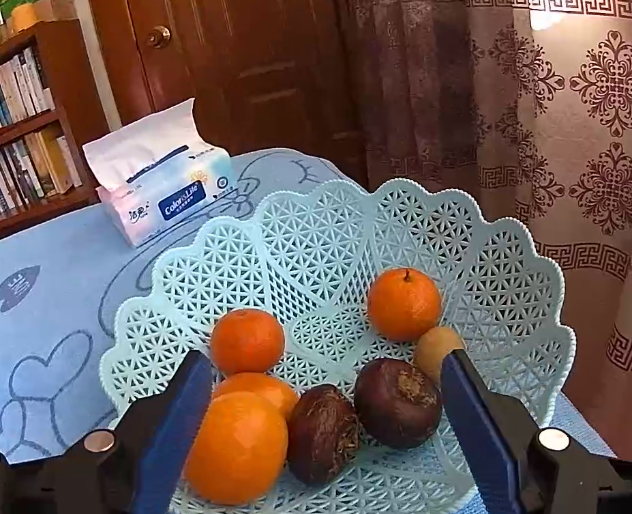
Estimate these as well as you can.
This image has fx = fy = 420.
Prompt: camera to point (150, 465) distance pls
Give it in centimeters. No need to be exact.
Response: 7 centimeters.

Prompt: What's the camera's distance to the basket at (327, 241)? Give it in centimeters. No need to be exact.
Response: 27 centimeters.

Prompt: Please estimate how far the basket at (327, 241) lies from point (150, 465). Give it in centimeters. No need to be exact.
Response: 21 centimeters.

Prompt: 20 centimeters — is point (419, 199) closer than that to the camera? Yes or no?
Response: No.

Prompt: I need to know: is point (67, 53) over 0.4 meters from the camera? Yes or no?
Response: Yes.

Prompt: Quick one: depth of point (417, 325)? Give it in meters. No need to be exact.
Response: 0.21 meters.

